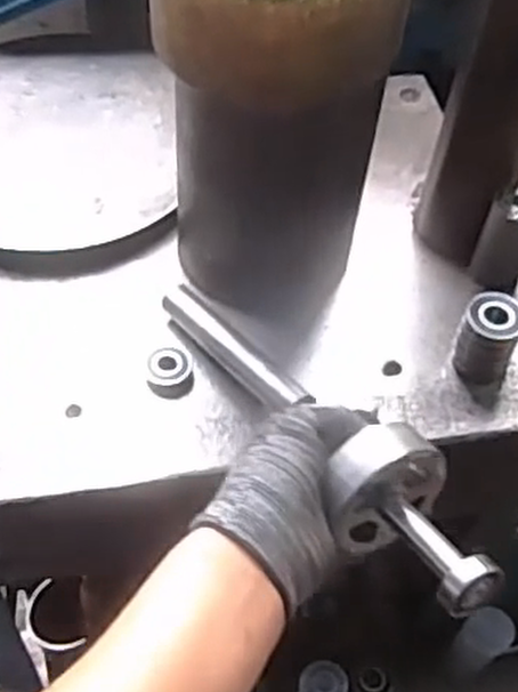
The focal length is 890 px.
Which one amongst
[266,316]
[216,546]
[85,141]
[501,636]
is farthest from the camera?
[501,636]

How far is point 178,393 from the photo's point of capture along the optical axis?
2.005 ft

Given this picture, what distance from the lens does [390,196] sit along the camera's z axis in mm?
739

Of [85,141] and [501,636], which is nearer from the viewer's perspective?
[85,141]

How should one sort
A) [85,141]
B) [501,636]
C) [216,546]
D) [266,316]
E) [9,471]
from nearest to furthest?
[216,546]
[9,471]
[266,316]
[85,141]
[501,636]

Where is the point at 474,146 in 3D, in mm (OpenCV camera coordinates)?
(146, -135, 641)

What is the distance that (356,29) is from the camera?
0.487 m

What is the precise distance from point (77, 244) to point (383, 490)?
1.040 ft

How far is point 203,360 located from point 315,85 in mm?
201

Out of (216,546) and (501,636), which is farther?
(501,636)

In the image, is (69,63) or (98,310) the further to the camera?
(69,63)

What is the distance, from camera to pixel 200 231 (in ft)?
2.102

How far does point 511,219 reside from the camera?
2.104 feet

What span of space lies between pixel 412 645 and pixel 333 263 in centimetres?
47.2

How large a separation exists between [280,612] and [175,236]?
0.334 metres

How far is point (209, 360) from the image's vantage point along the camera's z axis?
617 mm

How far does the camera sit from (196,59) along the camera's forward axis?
504mm

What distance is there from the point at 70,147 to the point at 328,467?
0.385 metres

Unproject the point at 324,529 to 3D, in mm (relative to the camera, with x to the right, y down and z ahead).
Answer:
(35, 97, 470)

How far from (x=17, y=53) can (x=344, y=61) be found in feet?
1.365

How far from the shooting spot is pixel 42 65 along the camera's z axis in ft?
2.590

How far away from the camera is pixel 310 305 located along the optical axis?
2.162 ft

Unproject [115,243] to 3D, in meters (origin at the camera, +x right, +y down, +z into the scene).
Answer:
(-0.109, -0.077, 0.679)
